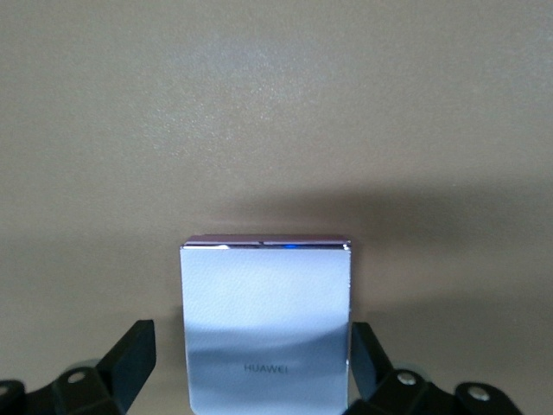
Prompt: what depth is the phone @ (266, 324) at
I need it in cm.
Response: 14.3

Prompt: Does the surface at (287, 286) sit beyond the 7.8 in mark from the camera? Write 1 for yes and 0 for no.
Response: 0

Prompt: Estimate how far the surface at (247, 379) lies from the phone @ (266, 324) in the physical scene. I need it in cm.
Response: 2.8

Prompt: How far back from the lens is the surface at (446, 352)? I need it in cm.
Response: 15.8

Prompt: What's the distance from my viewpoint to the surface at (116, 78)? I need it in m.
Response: 0.160

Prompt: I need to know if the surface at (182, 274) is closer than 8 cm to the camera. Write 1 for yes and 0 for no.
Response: 0

